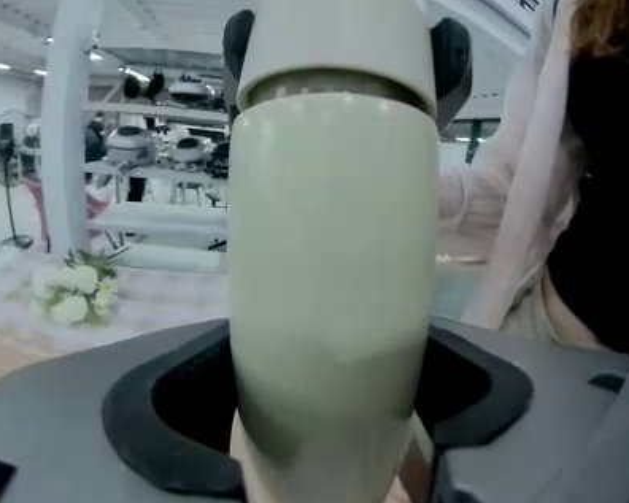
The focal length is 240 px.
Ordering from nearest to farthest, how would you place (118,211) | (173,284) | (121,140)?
(173,284), (121,140), (118,211)

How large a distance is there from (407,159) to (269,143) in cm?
4.9

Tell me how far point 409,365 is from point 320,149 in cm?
9.4

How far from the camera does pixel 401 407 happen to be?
4.05 inches

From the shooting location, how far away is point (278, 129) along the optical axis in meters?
0.074

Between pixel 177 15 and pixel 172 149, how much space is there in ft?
7.906

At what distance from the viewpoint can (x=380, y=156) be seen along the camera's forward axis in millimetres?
74

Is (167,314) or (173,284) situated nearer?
(167,314)

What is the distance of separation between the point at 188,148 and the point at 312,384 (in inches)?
75.18

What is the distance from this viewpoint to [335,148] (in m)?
0.072

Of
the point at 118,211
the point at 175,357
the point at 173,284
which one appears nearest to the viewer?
the point at 175,357

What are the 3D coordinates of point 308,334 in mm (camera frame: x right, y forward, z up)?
(-2, 88, -30)

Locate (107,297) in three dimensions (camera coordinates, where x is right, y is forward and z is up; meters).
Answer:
(-0.326, 0.321, -0.087)

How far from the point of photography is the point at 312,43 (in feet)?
0.278

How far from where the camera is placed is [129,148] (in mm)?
1291

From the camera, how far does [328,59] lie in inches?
3.37

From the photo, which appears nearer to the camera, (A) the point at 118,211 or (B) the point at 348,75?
(B) the point at 348,75

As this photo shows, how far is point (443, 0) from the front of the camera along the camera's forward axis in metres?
1.075

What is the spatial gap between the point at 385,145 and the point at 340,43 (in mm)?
45

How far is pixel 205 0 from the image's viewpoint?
5.485 feet

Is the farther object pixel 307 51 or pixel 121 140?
pixel 121 140

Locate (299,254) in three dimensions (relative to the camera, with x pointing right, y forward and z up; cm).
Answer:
(-0.5, 8.2, -0.1)

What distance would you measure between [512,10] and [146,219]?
3.732 meters
